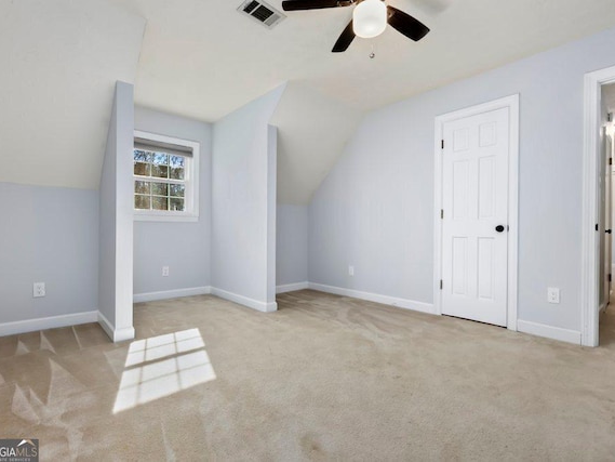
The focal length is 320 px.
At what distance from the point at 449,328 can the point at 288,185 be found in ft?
9.15

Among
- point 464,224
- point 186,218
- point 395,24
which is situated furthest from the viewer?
point 186,218

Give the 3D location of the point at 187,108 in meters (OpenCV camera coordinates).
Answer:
(-1.50, -1.53, 4.08)

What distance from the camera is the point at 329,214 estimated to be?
15.8 feet

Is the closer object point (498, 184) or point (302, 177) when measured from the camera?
point (498, 184)

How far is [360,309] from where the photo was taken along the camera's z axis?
147 inches

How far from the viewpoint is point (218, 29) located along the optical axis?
2495mm

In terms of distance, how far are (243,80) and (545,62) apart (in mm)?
2783

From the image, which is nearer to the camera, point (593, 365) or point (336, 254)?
point (593, 365)

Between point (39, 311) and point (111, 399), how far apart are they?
1.97m

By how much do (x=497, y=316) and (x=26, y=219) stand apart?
4521 millimetres

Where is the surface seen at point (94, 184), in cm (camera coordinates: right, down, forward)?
(-218, -48, 337)

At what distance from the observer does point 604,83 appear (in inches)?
97.7

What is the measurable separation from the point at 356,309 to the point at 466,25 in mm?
2873

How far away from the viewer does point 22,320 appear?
9.88ft

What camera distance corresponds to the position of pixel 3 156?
2826 mm

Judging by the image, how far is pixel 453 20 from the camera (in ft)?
7.67

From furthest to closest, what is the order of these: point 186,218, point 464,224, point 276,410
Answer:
point 186,218 → point 464,224 → point 276,410

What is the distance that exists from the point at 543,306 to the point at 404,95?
2.58m

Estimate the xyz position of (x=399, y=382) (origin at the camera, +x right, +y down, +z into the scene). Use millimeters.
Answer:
(563, 925, 1960)

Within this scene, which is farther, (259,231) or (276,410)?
(259,231)

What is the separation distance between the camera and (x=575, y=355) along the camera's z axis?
2.33 meters

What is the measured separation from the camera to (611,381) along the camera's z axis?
6.36ft
